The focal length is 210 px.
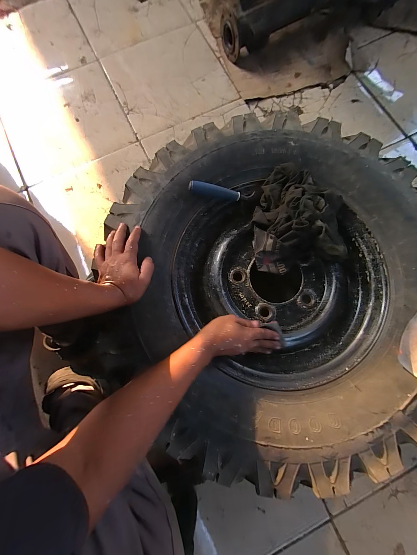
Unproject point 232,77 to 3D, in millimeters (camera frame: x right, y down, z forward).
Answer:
(89, -741, 775)

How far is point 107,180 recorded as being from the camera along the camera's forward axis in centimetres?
69.4

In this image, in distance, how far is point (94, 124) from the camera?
2.443 feet

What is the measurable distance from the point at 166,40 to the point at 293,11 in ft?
1.504

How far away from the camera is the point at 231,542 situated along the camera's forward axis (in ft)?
1.649

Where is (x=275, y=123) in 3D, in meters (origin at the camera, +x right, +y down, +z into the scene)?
(0.160, -0.368, 0.499)

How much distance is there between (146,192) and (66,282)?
0.262 metres

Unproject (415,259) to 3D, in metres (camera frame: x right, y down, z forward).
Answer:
(0.414, -0.035, 0.421)

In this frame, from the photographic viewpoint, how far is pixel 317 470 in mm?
354

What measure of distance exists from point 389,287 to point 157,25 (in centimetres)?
121.0

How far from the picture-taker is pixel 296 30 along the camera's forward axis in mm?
776

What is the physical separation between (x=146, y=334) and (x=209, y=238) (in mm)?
265

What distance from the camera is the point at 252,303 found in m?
0.459

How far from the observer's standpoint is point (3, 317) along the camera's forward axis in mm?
210

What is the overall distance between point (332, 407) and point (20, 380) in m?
0.512

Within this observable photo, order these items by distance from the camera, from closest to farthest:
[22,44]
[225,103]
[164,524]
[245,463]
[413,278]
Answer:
[164,524]
[245,463]
[413,278]
[225,103]
[22,44]

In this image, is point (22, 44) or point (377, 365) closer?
point (377, 365)

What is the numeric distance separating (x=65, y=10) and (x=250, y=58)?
76.6 cm

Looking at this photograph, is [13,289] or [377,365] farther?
[377,365]

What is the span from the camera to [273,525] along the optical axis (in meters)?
0.497

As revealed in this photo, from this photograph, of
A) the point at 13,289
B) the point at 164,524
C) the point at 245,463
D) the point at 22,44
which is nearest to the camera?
the point at 13,289

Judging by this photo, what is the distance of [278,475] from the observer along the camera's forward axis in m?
0.362
